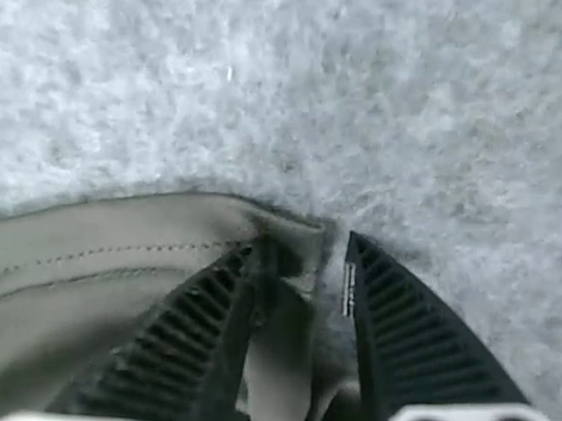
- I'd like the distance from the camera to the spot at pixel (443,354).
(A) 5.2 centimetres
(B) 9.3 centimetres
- (B) 9.3 centimetres
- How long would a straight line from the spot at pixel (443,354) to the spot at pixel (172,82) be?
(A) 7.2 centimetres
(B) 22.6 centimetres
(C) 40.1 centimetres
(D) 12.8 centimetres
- (A) 7.2 centimetres
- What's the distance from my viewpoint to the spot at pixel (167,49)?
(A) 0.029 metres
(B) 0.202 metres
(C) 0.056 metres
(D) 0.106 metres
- (D) 0.106 metres
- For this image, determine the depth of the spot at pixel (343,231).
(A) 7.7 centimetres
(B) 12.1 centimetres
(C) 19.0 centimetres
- (B) 12.1 centimetres
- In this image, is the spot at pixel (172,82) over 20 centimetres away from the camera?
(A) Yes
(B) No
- (B) No
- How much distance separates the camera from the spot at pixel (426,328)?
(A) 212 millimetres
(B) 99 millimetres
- (B) 99 millimetres
